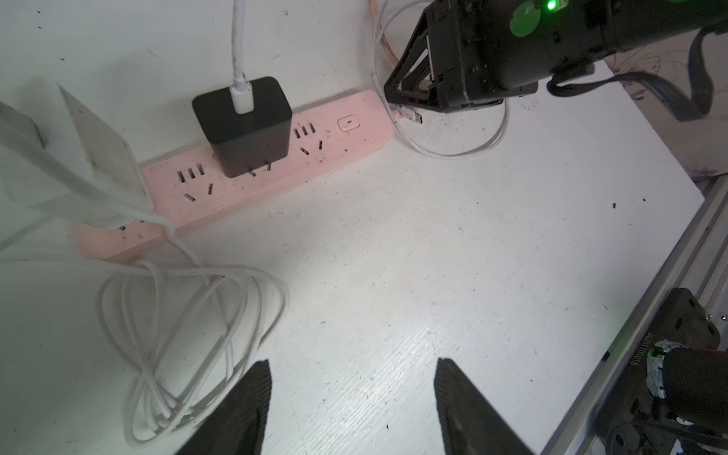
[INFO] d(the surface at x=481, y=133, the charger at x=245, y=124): 24 cm
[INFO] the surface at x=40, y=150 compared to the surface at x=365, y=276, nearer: the surface at x=40, y=150
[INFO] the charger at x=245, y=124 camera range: 14 cm
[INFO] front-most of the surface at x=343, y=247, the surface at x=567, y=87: the surface at x=567, y=87
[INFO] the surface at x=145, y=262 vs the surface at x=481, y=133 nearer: the surface at x=145, y=262
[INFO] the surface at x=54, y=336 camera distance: 17 cm
